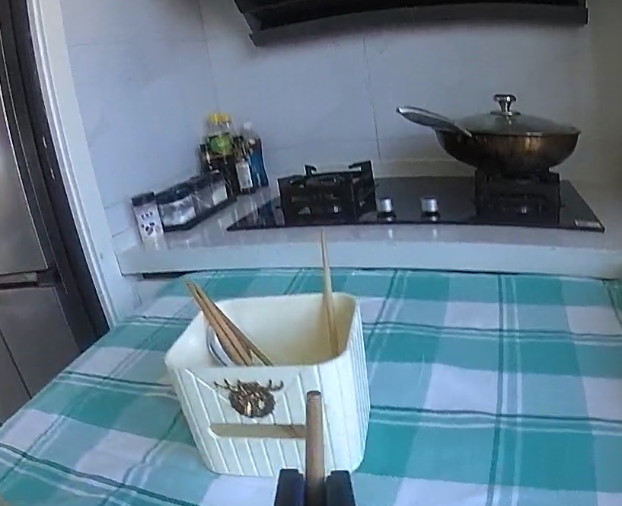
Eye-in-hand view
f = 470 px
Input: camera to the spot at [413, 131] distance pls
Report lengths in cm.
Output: It's 127 cm away.
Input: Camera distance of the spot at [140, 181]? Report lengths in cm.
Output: 110 cm, roughly.
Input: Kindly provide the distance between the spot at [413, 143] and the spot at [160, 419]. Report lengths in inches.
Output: Somewhere around 41 in.
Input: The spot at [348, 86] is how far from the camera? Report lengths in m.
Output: 1.29 m, roughly.
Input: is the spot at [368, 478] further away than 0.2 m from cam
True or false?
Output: True
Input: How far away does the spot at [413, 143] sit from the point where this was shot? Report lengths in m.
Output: Its depth is about 1.28 m.
